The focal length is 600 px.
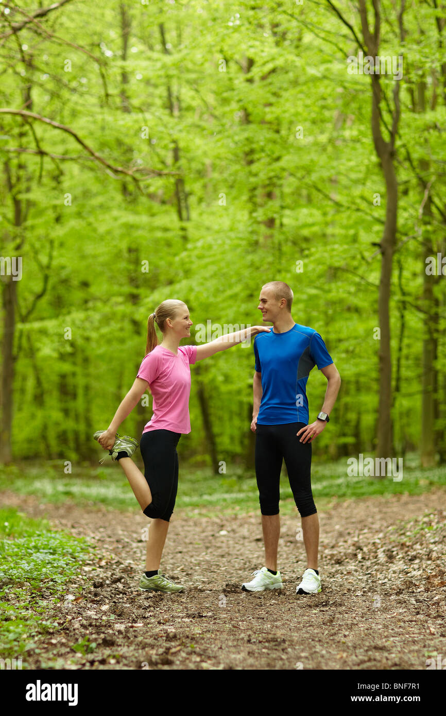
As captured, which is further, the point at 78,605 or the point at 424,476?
the point at 424,476

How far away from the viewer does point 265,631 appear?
3.64 metres

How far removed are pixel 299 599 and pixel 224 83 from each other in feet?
44.0

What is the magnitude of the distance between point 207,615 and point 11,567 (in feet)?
5.68

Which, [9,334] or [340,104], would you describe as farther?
[9,334]

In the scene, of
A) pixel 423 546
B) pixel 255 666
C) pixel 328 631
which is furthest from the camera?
pixel 423 546

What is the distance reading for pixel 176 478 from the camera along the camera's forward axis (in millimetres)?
4781

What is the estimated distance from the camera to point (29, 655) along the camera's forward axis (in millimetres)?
3123

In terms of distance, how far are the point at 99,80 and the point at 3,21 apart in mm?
11547

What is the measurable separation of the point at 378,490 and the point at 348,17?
11.7m

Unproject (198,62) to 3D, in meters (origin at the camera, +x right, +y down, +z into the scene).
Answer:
(-0.53, -6.37, 13.02)

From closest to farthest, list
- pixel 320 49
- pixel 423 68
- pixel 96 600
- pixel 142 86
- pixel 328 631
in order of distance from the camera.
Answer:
1. pixel 328 631
2. pixel 96 600
3. pixel 423 68
4. pixel 320 49
5. pixel 142 86

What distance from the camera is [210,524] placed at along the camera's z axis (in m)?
9.47

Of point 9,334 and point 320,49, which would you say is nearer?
point 320,49

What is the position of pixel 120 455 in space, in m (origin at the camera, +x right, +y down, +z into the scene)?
(-0.76, 0.72, 4.46)

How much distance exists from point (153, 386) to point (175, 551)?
310 centimetres

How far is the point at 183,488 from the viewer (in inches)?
611

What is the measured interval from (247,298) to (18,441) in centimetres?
1720

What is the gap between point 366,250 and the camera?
44.0 feet

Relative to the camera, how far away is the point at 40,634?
11.6 ft

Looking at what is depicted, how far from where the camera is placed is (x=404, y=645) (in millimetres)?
3355

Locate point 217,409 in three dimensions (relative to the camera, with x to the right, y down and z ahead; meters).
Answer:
(-0.23, 2.19, 25.50)
